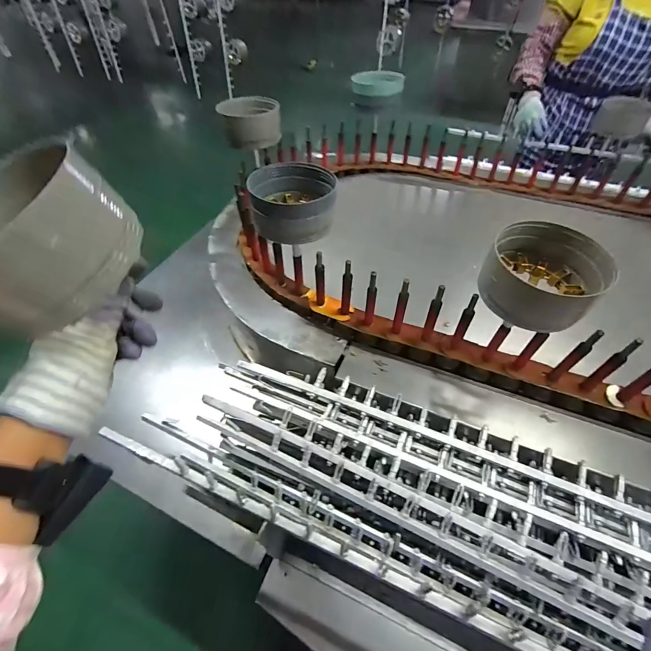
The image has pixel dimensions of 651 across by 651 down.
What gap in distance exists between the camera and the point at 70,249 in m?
0.226

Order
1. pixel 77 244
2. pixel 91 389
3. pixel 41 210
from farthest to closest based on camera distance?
pixel 91 389 → pixel 77 244 → pixel 41 210

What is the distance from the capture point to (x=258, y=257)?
0.752 meters

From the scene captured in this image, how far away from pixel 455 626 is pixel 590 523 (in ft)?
0.876

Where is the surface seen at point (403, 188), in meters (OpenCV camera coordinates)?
(0.251, -0.442, 1.123)

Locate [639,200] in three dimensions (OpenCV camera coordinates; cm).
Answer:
(79.9, -31.8, 89.0)

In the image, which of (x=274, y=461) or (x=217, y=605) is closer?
(x=274, y=461)

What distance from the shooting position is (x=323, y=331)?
2.275 feet

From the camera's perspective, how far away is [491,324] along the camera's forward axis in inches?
21.61

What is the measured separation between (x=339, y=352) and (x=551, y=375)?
359 mm

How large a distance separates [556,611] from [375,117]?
1128mm

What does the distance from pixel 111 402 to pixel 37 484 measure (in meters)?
0.591

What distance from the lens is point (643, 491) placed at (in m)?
0.516

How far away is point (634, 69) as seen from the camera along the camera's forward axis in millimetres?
1083

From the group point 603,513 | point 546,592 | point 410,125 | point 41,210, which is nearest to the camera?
point 41,210

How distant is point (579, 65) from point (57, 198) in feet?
5.057

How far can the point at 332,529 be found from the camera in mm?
549

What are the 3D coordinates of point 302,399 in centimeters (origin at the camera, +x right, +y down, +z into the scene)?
(-4.1, 13.2, 62.2)

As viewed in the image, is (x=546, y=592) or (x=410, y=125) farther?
(x=410, y=125)

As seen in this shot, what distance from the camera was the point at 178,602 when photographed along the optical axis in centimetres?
105.6

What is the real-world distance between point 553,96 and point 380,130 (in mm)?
709

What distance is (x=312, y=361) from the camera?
662mm
